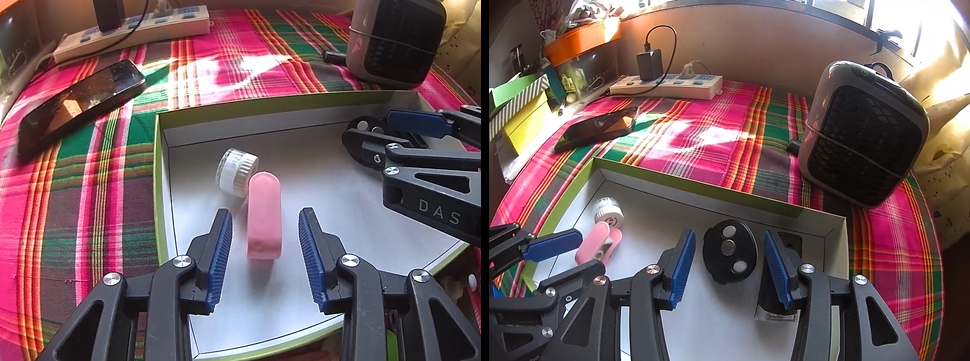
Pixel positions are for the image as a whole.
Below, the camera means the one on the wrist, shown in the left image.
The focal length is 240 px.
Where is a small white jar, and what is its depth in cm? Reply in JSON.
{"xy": [236, 173], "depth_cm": 13.4}
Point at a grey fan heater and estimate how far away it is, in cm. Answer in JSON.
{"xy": [393, 29], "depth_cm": 20.2}
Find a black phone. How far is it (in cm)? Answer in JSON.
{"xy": [78, 107], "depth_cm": 17.9}
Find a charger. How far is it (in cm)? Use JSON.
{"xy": [109, 9], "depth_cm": 24.1}
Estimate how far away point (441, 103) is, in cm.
26.9
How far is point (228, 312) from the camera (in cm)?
10.6
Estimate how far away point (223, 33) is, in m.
0.313
